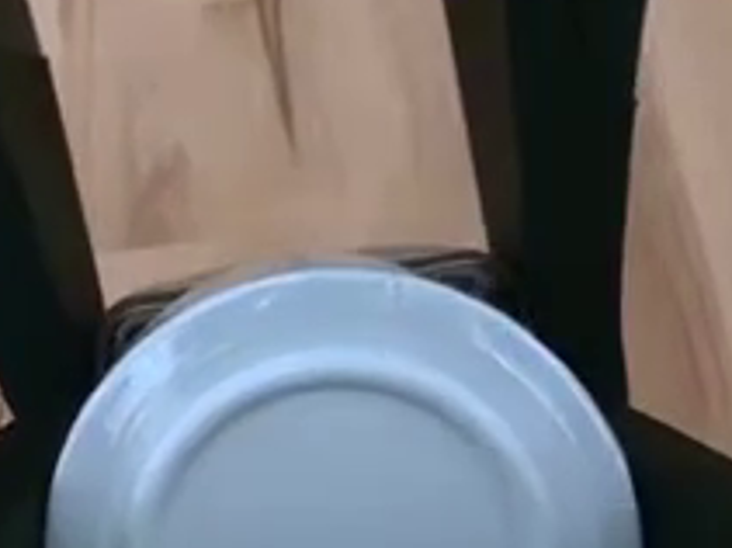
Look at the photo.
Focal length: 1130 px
Question: Depth reading at the surface at (608, 74)?
Answer: 101 millimetres.

Question: depth of the surface at (261, 525)
Answer: 82 millimetres.

Question: Camera distance of the surface at (71, 438)?
Answer: 84 millimetres.

Question: More than 200 millimetres between the camera and the surface at (622, 88)?
Answer: No.

Question: Which is nearer in depth, the surface at (598, 123) or the surface at (716, 130)?
Answer: The surface at (598, 123).

Question: how far away is the surface at (657, 466) from the camera in this shot
Answer: 89 millimetres.

